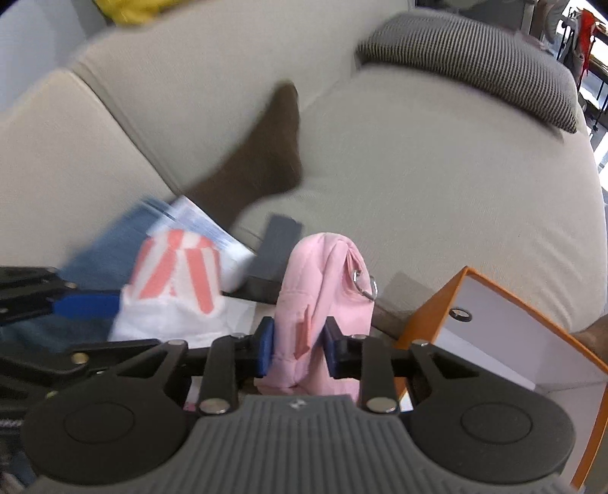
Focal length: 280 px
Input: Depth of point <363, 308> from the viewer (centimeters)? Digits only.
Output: 15.6
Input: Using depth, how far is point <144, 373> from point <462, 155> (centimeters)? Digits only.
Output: 47.8
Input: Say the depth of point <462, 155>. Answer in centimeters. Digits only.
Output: 38.0
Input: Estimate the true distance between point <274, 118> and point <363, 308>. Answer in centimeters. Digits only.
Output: 36.4
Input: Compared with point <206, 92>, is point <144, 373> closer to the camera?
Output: yep
